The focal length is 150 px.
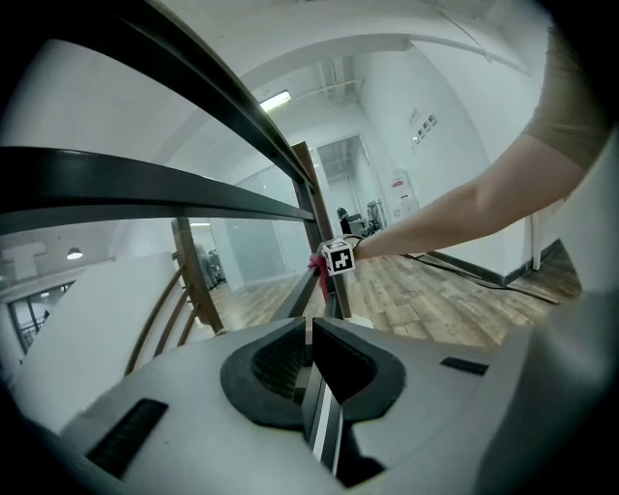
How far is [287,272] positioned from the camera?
328.7 centimetres

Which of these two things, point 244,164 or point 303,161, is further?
point 244,164

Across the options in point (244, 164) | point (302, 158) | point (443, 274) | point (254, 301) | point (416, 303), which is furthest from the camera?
point (244, 164)

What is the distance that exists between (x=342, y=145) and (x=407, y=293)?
327.9 centimetres

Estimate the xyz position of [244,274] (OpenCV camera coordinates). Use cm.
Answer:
(-171.4, 69.8, 346.1)

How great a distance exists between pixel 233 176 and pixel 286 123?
1774 millimetres

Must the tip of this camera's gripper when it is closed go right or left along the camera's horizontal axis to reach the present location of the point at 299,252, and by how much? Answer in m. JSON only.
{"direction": "left", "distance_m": 0.291}

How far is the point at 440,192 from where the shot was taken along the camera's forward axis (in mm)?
1353

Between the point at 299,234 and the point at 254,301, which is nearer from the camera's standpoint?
the point at 254,301

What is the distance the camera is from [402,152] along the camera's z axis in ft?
6.076

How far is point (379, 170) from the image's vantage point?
2615 mm

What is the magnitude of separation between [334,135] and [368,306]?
3251 mm

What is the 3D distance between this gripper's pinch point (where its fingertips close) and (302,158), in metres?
0.944

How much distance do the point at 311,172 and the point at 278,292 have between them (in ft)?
6.683

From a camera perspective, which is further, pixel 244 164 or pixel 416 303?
pixel 244 164

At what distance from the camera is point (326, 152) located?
9.996 feet

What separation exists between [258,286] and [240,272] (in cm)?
86.3

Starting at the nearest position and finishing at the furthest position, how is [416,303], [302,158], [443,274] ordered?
[302,158], [416,303], [443,274]

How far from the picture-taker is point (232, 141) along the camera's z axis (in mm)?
2865

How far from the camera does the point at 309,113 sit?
257.9 centimetres

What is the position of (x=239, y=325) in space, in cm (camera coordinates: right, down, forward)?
(-83.4, 90.6, 145.7)

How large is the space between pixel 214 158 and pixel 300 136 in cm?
226.4

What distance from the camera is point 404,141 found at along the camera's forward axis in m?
1.667

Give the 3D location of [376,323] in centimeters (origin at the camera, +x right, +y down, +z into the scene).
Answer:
(52.5, 62.9, 105.8)

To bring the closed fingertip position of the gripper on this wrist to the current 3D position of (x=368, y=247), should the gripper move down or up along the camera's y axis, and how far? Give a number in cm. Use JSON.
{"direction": "up", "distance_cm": 5.2}

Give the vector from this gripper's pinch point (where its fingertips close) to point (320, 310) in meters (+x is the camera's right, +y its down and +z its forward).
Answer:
(0.080, 0.630, 1.365)

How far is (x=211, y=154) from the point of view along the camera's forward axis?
288.1 centimetres
